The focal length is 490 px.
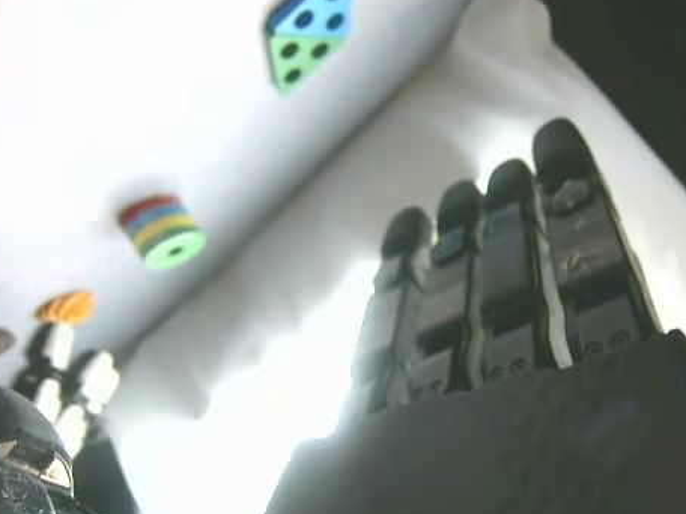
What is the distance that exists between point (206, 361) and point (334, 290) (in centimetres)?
18.1

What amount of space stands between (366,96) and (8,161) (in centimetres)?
23.8

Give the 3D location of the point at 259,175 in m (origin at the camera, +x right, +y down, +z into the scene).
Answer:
(-0.065, -0.064, 0.423)

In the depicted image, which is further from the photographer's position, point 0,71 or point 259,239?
point 259,239

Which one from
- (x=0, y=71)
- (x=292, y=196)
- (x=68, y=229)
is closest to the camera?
(x=0, y=71)

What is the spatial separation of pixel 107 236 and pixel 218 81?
0.148m

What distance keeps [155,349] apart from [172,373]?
34mm

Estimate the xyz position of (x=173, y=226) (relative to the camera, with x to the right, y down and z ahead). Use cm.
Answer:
(-11.4, -2.0, 36.6)

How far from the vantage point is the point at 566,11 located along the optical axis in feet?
1.371

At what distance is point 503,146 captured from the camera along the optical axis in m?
0.373

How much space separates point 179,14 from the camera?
25.4 centimetres

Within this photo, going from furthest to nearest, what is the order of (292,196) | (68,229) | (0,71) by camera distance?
(292,196), (68,229), (0,71)

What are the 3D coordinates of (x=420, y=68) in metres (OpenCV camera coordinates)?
(0.063, -0.151, 0.415)

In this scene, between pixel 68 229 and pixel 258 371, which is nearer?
pixel 68 229

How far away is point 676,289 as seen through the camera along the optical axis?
29.1 centimetres

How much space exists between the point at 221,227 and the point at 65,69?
8.95 inches

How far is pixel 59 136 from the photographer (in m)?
0.279

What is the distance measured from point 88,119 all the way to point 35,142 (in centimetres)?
2.7

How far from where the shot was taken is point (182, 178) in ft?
1.209

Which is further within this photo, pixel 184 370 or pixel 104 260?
pixel 184 370

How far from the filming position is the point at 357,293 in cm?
44.1

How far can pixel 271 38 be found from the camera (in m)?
0.288

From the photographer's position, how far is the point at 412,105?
423 millimetres
